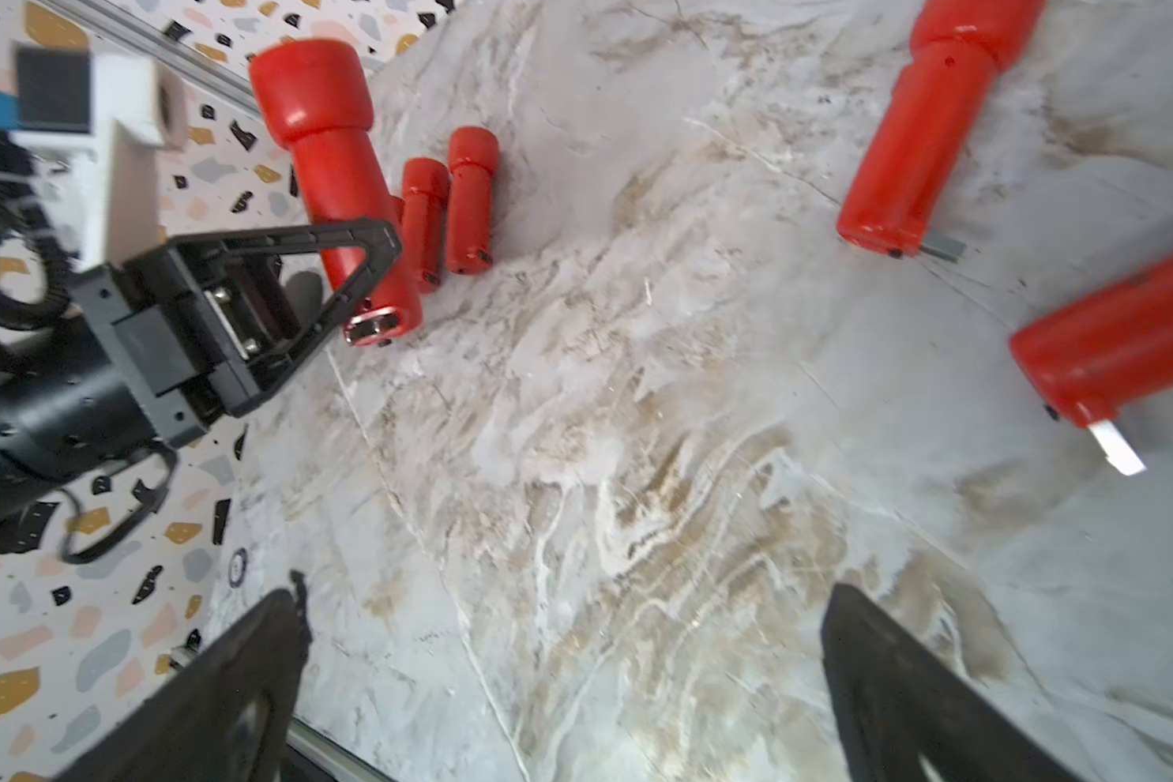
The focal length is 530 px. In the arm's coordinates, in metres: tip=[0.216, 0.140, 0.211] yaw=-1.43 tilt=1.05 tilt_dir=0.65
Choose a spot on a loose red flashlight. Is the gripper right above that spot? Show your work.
Loose red flashlight: pixel (938, 106)
Spot straight below the gripper: (855, 582)
Offset right in the picture ~ 0.077 m
Offset up in the picture ~ 0.182 m
Picture right, in the arm's axes = (cos(yaw), sin(yaw)) = (cos(-1.43), sin(-1.43)) = (0.140, -0.990)
Picture up, in the arm's axes = (-sin(yaw), cos(yaw)) = (0.990, 0.140)
Move = offset right * picture right + offset up * picture up = 0.077 * (0.140, -0.990) + 0.182 * (0.990, 0.140) = (0.191, -0.051) m
New position = tip + move = (0.216, 0.140) + (0.191, -0.051) = (0.407, 0.089) m
Distance to move = sqrt(0.191**2 + (-0.051)**2) = 0.198 m
Lined up (within 0.02 m)? 0.198 >= 0.02, so no
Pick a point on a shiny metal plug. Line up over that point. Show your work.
Shiny metal plug: pixel (373, 329)
Spot straight below the gripper: (855, 582)
Offset right in the picture ~ -0.133 m
Offset up in the picture ~ 0.093 m
Picture right, in the arm's axes = (cos(yaw), sin(yaw)) = (cos(-1.43), sin(-1.43)) = (0.140, -0.990)
Picture up, in the arm's axes = (-sin(yaw), cos(yaw)) = (0.990, 0.140)
Move = offset right * picture right + offset up * picture up = -0.133 * (0.140, -0.990) + 0.093 * (0.990, 0.140) = (0.073, 0.145) m
New position = tip + move = (0.216, 0.140) + (0.073, 0.145) = (0.289, 0.285) m
Distance to move = sqrt(0.073**2 + 0.145**2) = 0.162 m
Lined up to begin with (within 0.02 m)? 0.162 >= 0.02, so no
